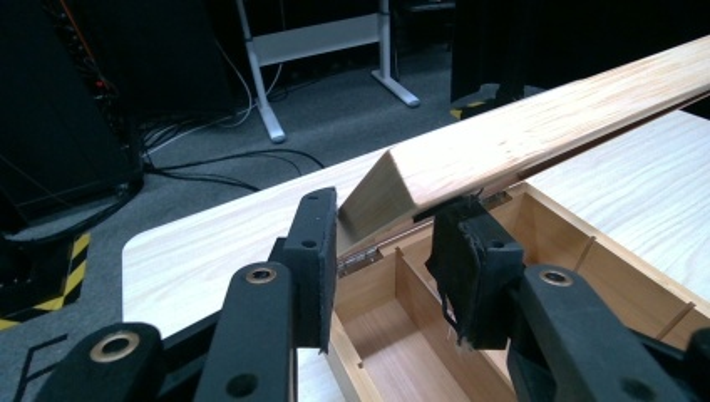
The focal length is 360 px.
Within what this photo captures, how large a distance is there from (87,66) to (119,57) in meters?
0.191

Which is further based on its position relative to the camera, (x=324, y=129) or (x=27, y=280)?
(x=324, y=129)

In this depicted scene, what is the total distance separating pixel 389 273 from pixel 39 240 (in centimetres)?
153.7

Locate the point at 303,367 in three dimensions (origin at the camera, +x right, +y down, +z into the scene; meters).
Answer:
(-0.042, 0.137, 0.299)

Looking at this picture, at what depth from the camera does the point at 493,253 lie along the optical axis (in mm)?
74

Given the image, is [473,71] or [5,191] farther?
[473,71]

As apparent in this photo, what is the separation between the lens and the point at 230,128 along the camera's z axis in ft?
6.442

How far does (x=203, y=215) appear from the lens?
0.457m

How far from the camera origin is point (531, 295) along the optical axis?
0.067 metres

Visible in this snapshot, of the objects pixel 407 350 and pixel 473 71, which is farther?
pixel 473 71

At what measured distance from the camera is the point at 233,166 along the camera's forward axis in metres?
1.681

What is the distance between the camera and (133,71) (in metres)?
1.828

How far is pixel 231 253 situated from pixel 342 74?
221.4 centimetres

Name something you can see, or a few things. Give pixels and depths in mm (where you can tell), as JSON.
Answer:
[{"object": "lid", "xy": [536, 133]}, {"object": "open box", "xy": [394, 334], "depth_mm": 311}]

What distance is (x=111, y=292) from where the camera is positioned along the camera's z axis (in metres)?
1.170

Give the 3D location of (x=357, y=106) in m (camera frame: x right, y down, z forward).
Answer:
(0.013, -0.536, 2.052)

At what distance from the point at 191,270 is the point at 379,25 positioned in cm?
195.9

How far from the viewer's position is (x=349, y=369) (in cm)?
21.7
